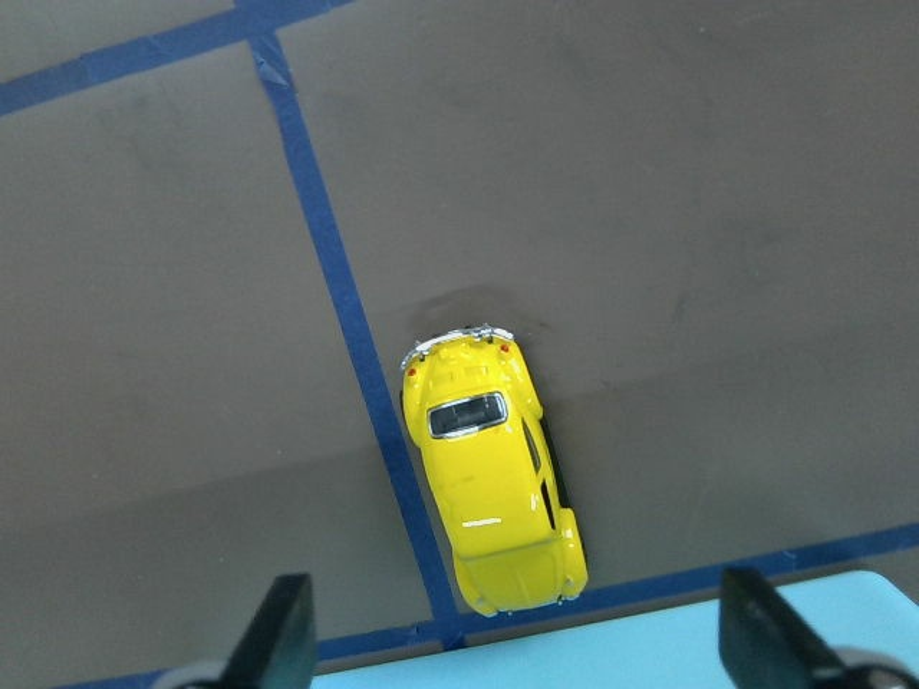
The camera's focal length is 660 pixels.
> the move, not forward, that aims the claw at the yellow beetle car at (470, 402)?
Options: 1.0 cm to the left; 3.5 cm up | 1.0 cm to the left; 3.5 cm down
1.0 cm to the left; 3.5 cm up
> How far forward along the gripper's axis does the yellow beetle car sit relative to the gripper's fingertips?
Options: 10.5 cm | 5.5 cm
5.5 cm
